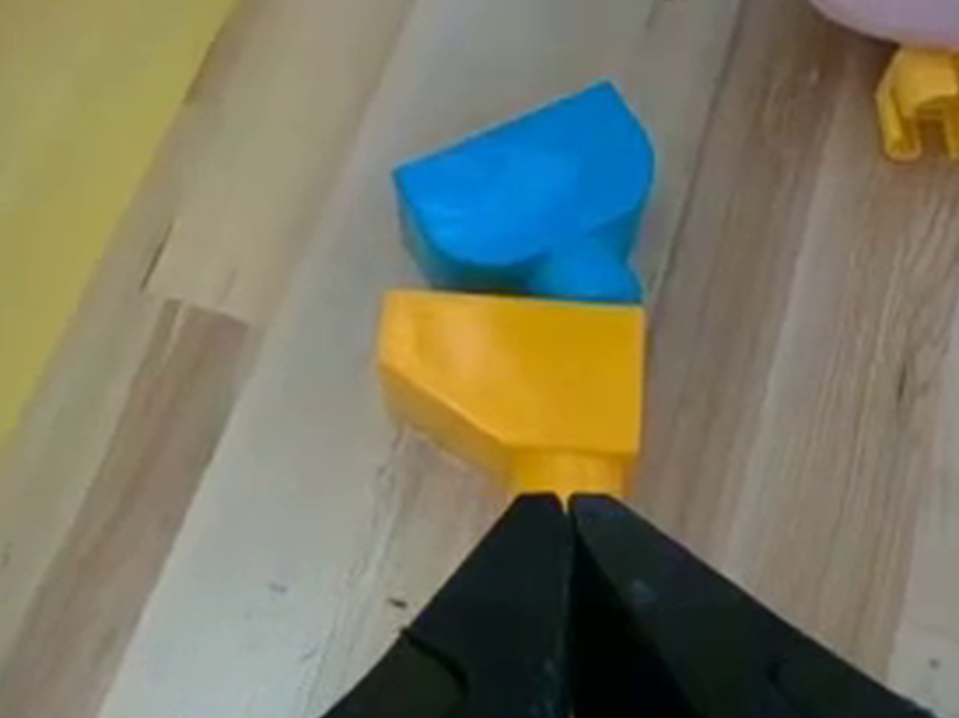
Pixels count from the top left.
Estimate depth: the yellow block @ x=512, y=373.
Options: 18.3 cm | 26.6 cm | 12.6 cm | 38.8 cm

26.6 cm

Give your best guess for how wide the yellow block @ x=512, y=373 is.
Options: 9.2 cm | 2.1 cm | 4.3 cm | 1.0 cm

4.3 cm

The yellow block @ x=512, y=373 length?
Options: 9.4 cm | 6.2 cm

6.2 cm

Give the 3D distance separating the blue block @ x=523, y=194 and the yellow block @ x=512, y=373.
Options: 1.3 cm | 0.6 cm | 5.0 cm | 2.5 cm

5.0 cm

